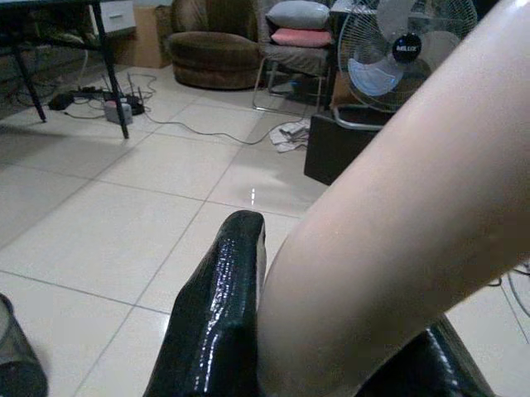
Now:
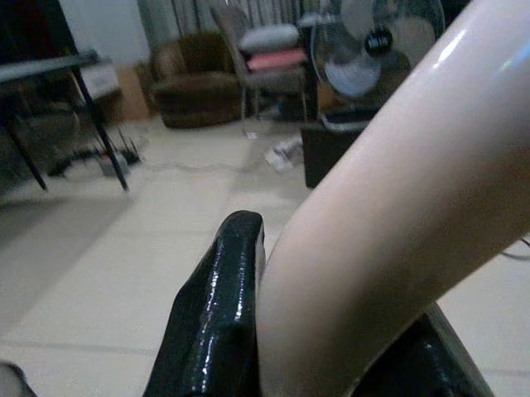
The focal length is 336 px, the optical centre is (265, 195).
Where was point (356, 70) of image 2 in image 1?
[378, 72]
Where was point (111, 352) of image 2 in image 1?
[92, 296]
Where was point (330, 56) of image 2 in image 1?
[355, 50]
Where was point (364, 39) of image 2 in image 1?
[394, 42]
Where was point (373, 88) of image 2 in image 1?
[390, 94]
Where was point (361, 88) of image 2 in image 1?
[379, 92]
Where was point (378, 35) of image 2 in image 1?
[408, 41]
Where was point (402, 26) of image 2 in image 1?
[433, 38]
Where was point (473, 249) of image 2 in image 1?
on the gripper
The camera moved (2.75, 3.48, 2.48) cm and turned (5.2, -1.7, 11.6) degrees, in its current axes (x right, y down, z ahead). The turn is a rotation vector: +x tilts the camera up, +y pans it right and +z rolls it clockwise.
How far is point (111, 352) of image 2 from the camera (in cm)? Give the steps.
Match in image 1: (92, 296)
Lens distortion: small
With the camera's turn undone = (92, 296) rotated by (-5.2, 1.7, -11.6) degrees = (126, 361)
Shift in x = 126 - 111 = 15 px
Pixels from centre = 126 - 265 = -139 px
Depth = (focal length * move right - pixels from centre * move ahead) / shift = (336 * 2.75 - (-139) * 2.48) / 15 = (924 - (-344.72)) / 15 = 1268.72 / 15 = 84.6 cm
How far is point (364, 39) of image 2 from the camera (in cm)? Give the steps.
Match in image 1: (394, 42)
Lens distortion: small
With the camera's turn undone = (394, 42) rotated by (-5.2, 1.7, -11.6) degrees = (371, 53)
Shift in y = 53 - 39 = 14 px
Pixels from centre = 53 - 195 = -142 px
Depth = (focal length * move down - pixels from centre * move ahead) / shift = (336 * 3.48 - (-142) * 2.48) / 14 = (1169.28 - (-352.16)) / 14 = 1521.44 / 14 = 108.7 cm
